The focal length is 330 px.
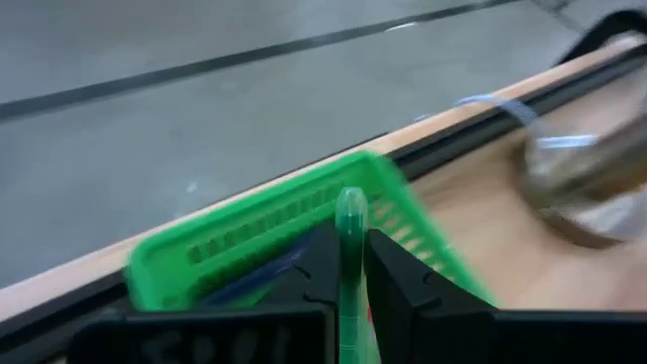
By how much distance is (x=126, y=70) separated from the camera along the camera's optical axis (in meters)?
1.299

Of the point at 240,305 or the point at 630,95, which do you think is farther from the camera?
the point at 630,95

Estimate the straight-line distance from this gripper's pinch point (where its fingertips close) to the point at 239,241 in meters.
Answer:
0.058

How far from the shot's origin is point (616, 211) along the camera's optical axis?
223mm

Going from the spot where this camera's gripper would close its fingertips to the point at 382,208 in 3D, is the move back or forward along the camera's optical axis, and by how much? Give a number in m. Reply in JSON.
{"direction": "forward", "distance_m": 0.045}

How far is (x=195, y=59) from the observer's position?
140.0cm

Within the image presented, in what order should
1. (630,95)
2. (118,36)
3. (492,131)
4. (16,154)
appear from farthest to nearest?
(118,36) → (16,154) → (630,95) → (492,131)

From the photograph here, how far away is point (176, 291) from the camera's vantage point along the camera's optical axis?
133 millimetres

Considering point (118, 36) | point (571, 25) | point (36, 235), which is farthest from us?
point (571, 25)

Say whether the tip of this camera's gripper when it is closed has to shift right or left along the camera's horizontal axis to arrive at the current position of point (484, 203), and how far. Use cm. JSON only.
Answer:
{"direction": "right", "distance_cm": 9.9}

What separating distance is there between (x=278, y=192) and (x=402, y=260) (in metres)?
0.070

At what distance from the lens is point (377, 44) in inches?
66.99

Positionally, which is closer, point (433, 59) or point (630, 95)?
point (630, 95)

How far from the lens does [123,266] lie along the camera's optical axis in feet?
0.479

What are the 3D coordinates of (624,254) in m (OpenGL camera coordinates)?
(0.210, -0.049, -0.229)

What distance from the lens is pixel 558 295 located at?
199 millimetres

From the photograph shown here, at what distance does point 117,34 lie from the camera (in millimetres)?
1392

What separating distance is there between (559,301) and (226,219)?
20.2 centimetres

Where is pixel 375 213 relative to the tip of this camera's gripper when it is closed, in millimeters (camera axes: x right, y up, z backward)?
(14, 5, -49)

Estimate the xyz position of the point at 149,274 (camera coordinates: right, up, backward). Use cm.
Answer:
(-6.1, -3.1, -11.1)

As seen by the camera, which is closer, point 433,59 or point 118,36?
point 118,36

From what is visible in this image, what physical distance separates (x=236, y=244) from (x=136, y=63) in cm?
149.2

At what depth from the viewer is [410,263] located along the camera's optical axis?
78mm

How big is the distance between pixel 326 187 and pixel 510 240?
14.0 cm

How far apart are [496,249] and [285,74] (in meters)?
1.389

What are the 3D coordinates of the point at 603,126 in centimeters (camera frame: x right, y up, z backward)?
(26.0, 5.5, -30.5)

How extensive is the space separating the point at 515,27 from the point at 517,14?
18.7cm
